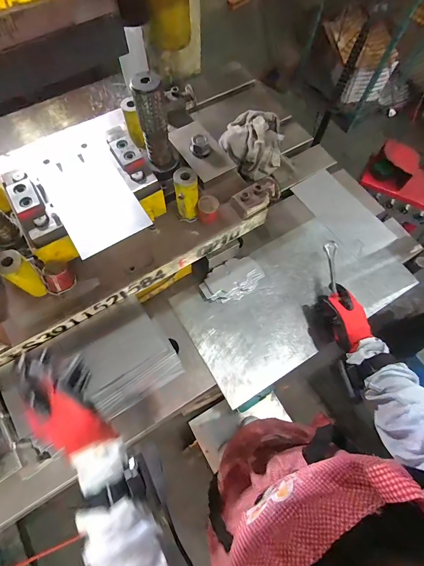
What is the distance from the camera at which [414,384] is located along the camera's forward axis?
46.5 centimetres

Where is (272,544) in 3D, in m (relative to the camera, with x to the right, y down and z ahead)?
(0.049, 0.212, 0.247)

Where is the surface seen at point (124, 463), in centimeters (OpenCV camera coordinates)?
(-10.8, 22.2, 37.4)

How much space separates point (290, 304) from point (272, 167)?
1.223 feet

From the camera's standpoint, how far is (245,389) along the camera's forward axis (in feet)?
1.969

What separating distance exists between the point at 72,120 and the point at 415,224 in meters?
1.417

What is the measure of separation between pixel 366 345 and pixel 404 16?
6.726ft

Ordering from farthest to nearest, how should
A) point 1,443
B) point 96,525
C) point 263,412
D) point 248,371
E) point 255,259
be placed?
point 263,412
point 255,259
point 248,371
point 1,443
point 96,525

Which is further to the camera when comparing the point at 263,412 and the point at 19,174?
the point at 263,412

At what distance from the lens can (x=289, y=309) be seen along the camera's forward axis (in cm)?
65.4

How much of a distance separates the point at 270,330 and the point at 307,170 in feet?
1.495

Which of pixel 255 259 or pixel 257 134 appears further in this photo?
pixel 257 134

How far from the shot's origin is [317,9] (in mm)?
2004

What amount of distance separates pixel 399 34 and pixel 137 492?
2475mm

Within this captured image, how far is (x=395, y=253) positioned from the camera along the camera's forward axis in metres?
0.727

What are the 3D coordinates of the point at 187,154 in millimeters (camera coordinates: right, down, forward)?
(-51, -262, 621)

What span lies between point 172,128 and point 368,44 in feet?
6.562

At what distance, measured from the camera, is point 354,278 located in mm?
691

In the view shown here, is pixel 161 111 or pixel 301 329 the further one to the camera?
pixel 301 329

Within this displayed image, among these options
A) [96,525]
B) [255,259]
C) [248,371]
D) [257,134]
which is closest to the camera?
[96,525]

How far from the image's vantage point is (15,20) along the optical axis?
261 millimetres

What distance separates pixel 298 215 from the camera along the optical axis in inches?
30.73

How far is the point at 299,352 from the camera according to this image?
627mm
